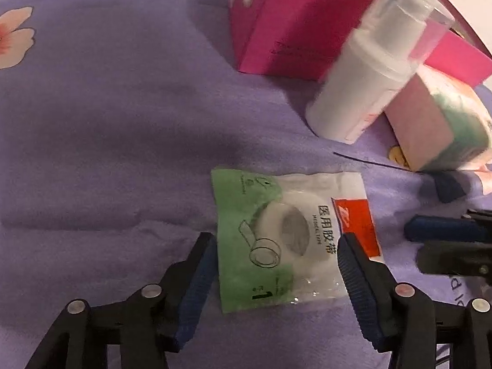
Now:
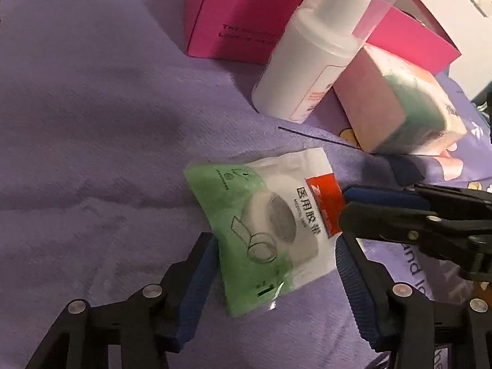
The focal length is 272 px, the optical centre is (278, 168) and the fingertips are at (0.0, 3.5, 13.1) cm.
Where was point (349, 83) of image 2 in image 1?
[397, 101]
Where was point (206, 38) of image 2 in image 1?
[259, 55]
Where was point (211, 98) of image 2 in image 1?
[268, 119]
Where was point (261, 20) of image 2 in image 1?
[314, 38]
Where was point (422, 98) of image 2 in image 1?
[468, 118]
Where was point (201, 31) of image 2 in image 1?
[254, 48]
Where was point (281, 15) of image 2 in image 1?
[335, 34]
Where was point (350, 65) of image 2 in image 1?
[403, 88]
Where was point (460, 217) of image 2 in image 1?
out of view
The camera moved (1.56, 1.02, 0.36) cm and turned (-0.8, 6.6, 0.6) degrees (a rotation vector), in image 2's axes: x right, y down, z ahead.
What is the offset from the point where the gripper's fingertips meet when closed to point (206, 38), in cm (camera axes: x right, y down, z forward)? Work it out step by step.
Same point in image 1: (259, 55)
Lens distortion: too large to triangulate
Depth ≈ 17.4 cm
Right of the camera ≈ -5.1 cm
Down from the camera ≈ -9.3 cm
From the fingertips = (right, down, depth) - fingertips = (-5.1, -9.3, 17.4) - (0.0, 3.5, 13.1) = (-5.1, -12.8, 4.3) cm
If I closed now, would that point be between the fingertips? no
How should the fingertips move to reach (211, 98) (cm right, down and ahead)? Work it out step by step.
Same point in image 1: (268, 119)
Lens distortion: too large to triangulate
Depth ≈ 16.9 cm
Right of the camera ≈ -4.3 cm
Down from the camera ≈ -4.5 cm
From the fingertips = (right, down, depth) - fingertips = (-4.3, -4.5, 16.9) - (0.0, 3.5, 13.1) = (-4.3, -8.0, 3.8) cm
If I closed now, would that point be between the fingertips? no
